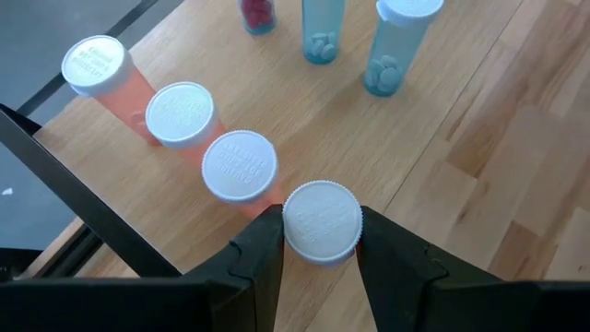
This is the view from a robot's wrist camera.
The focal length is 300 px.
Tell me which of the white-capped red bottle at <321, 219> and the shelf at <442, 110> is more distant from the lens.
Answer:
the shelf
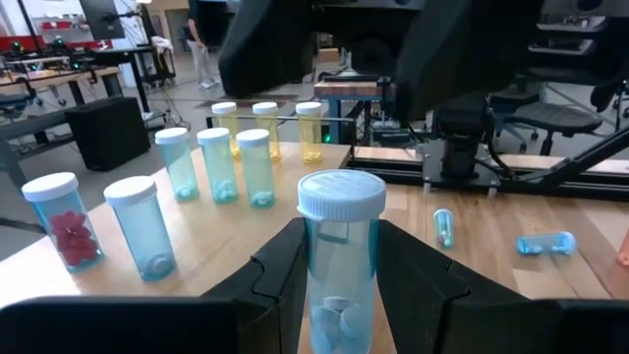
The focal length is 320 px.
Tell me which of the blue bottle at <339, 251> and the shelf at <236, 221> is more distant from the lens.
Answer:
the shelf
